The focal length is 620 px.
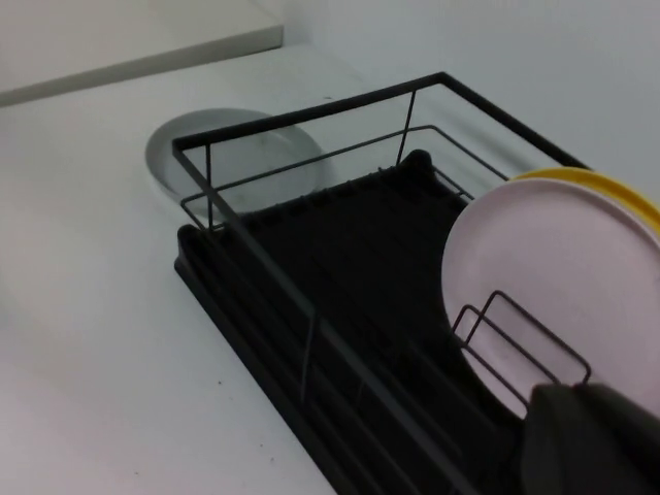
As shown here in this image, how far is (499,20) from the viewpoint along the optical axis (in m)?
0.631

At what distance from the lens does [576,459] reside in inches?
3.49

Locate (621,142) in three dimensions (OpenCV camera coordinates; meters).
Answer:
(0.269, -0.108, 0.579)

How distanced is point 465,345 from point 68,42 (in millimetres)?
568

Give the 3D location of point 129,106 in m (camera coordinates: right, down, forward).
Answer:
(-0.214, -0.166, 0.678)

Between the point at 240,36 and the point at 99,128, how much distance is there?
0.235 meters

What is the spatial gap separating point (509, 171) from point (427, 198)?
127 mm

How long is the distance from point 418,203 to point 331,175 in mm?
95

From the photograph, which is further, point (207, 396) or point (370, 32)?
point (370, 32)

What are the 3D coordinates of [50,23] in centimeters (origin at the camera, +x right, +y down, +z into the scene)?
(-32.9, -28.2, 74.6)

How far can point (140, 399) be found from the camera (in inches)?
17.69

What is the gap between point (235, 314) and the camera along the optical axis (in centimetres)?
47.7

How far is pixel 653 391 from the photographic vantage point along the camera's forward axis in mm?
395

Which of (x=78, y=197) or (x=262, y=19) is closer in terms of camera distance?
(x=78, y=197)

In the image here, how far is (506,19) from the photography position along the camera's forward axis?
2.047 ft

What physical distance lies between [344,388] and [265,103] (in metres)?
0.404

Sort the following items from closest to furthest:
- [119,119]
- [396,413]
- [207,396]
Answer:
[396,413] < [207,396] < [119,119]

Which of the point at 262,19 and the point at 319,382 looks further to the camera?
the point at 262,19

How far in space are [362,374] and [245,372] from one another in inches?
5.93

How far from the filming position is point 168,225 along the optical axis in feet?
1.866

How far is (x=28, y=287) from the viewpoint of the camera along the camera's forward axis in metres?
0.506

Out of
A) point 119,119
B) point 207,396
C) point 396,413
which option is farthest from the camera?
point 119,119

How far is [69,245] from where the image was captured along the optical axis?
0.539m
